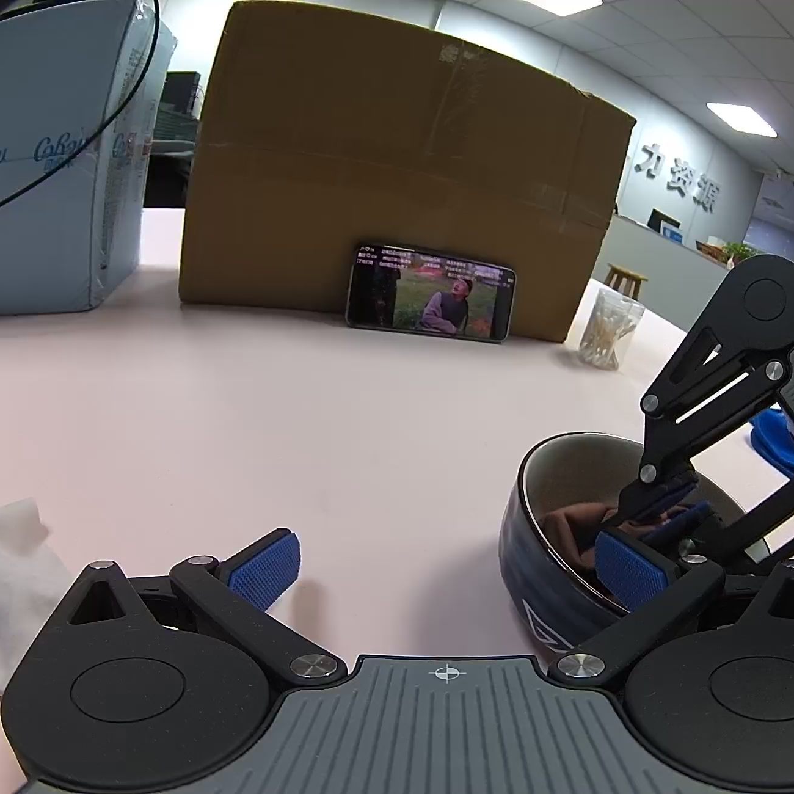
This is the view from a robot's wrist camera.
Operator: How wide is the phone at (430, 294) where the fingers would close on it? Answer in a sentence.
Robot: It measures about 0.075 m.
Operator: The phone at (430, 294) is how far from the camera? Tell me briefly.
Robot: 0.415 m.
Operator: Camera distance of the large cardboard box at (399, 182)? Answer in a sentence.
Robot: I'd say 0.365 m.
